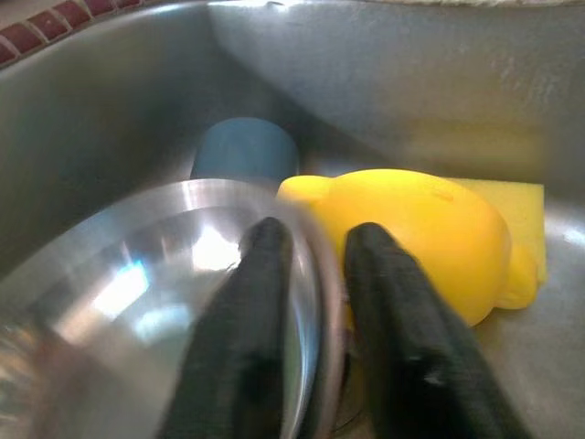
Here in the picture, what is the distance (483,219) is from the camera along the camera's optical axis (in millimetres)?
150

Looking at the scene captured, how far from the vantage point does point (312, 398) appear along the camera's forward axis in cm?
7.3

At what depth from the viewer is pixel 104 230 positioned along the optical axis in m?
0.169

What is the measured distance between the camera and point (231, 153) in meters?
0.236

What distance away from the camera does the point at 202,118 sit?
0.937 ft

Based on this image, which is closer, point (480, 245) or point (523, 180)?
point (480, 245)

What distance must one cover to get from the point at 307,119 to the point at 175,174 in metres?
0.120

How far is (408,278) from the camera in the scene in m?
0.072

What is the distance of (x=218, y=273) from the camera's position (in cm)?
15.8

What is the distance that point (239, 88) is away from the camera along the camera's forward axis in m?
0.268

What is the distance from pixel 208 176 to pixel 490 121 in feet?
0.555

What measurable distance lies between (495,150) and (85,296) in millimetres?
231

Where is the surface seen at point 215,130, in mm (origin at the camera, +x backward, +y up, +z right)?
(-257, 57, -54)

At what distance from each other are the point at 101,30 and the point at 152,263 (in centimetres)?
17.1

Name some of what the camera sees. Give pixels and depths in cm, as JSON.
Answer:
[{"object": "yellow sponge", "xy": [512, 196], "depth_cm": 21.8}]

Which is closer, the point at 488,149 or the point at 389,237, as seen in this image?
the point at 389,237

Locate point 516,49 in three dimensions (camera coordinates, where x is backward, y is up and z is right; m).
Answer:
(-0.177, 0.078, 0.108)

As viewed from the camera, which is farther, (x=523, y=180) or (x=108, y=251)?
(x=523, y=180)
